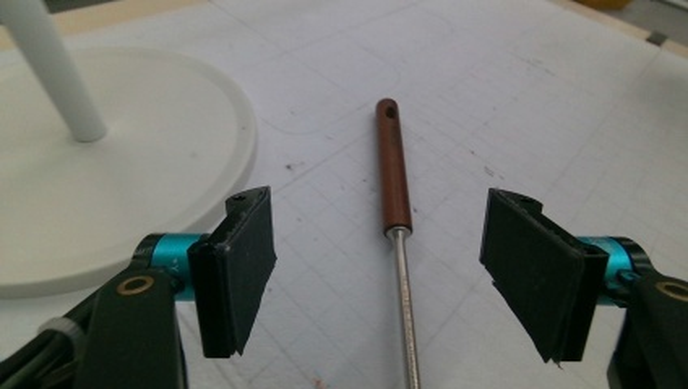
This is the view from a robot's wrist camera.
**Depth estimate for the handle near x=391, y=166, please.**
23.0 centimetres

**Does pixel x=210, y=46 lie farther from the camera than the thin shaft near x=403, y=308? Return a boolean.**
true

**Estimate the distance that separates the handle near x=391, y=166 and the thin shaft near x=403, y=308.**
9.2 centimetres

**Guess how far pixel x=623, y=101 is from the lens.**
34.8 centimetres

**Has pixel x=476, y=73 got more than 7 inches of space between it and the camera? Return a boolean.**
true

